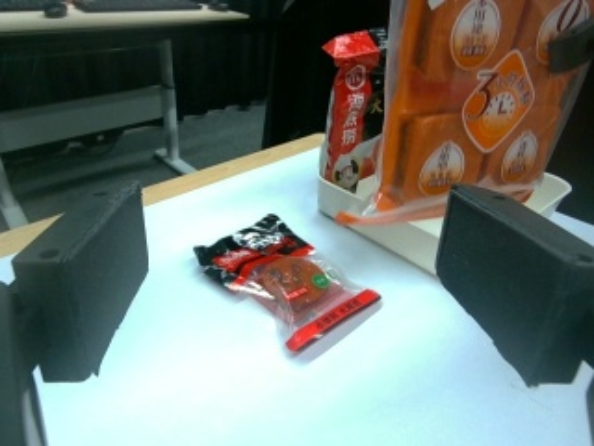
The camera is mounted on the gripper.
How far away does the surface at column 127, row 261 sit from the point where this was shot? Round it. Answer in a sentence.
The surface at column 127, row 261 sits 9 centimeters from the camera.

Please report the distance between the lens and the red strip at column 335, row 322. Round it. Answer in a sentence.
The red strip at column 335, row 322 is at a depth of 34 centimeters.

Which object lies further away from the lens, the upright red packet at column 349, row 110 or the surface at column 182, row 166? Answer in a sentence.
Given the upright red packet at column 349, row 110 and the surface at column 182, row 166, the farther one from the lens is the surface at column 182, row 166.

